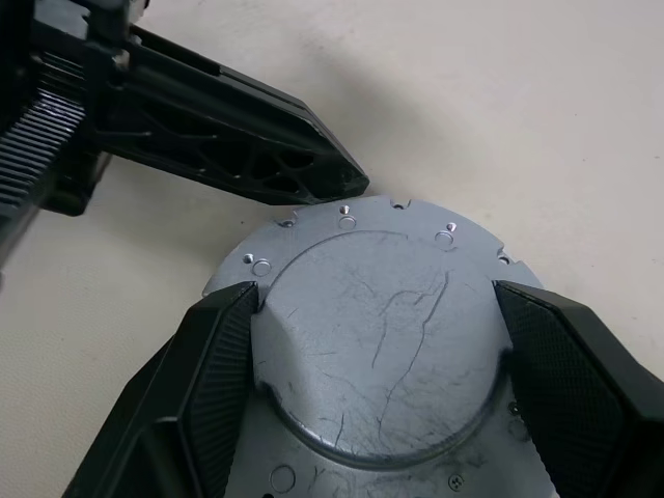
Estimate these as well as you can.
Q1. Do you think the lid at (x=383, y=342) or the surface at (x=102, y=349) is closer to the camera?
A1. the lid at (x=383, y=342)

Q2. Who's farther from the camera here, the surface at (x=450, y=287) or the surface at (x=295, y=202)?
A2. the surface at (x=295, y=202)

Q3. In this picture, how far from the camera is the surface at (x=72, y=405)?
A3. 0.120 m

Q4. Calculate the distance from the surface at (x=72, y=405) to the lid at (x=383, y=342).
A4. 0.096 m

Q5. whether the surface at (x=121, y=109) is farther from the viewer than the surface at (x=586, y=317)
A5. yes

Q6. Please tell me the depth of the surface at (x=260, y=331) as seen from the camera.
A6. 0.092 m

